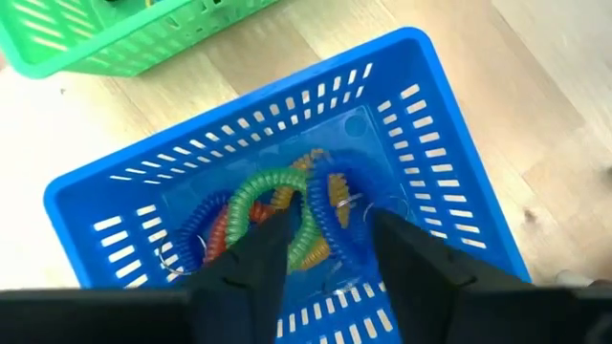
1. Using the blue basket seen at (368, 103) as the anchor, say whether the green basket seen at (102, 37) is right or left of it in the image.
left
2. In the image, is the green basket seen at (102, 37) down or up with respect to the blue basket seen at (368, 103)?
up
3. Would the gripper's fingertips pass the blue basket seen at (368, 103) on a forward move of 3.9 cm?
No.
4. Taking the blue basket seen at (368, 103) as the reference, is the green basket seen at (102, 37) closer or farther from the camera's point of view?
closer
